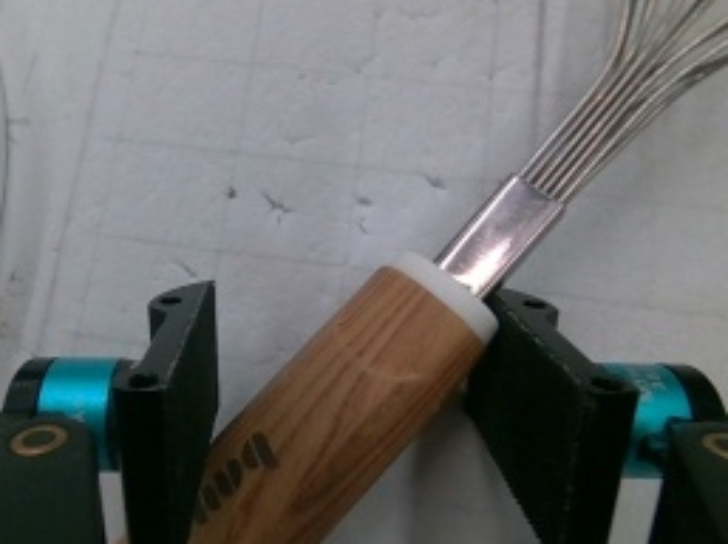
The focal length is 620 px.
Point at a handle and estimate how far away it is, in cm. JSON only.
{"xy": [321, 432], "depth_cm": 8.5}
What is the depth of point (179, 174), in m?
0.12
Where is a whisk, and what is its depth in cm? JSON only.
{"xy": [347, 403], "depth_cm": 8.8}
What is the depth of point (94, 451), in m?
0.06
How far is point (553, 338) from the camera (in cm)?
7.7
